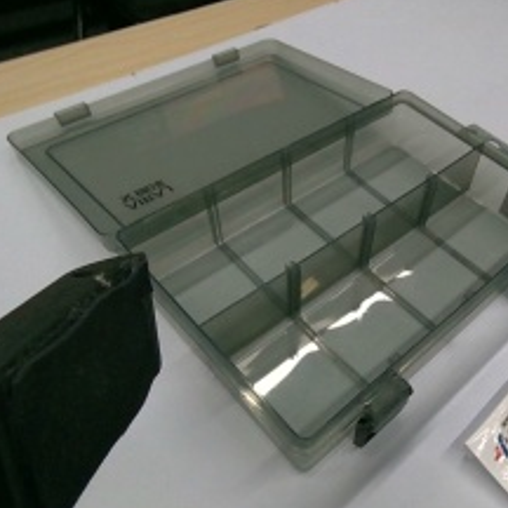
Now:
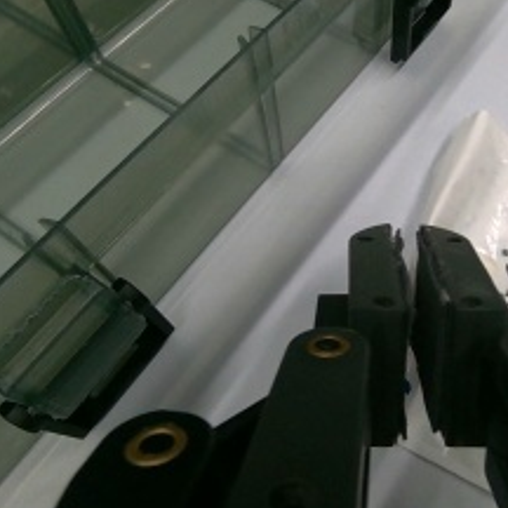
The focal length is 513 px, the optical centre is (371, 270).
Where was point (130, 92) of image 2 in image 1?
[378, 287]
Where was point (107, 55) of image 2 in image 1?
[373, 270]
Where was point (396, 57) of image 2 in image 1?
out of view
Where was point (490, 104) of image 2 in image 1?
out of view
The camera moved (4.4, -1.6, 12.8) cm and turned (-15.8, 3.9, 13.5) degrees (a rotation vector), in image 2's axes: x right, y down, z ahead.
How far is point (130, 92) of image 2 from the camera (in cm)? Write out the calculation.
Same point in image 1: (378, 287)
Lens distortion: small
Corrected for the turn = (378, 287) rotated by (15.8, -3.9, -13.5) degrees = (330, 146)
Parallax in x = 330 - 130 = 200 px
Pixels from centre = 330 - 371 = -41 px
Depth = (focal length * move right - pixels from centre * move ahead) / parallax = (513 * 4.4 - (-41) * 12.8) / 200 = (2257.2 - (-524.8)) / 200 = 2782 / 200 = 13.9 cm
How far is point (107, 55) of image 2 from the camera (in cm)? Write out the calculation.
Same point in image 1: (373, 270)
Lens distortion: small
Corrected for the turn = (373, 270) rotated by (15.8, -3.9, -13.5) degrees = (320, 130)
Parallax in x = 320 - 107 = 213 px
Pixels from centre = 320 - 371 = -51 px
Depth = (focal length * move right - pixels from centre * move ahead) / parallax = (513 * 4.4 - (-51) * 12.8) / 213 = (2257.2 - (-652.8)) / 213 = 2910 / 213 = 13.7 cm
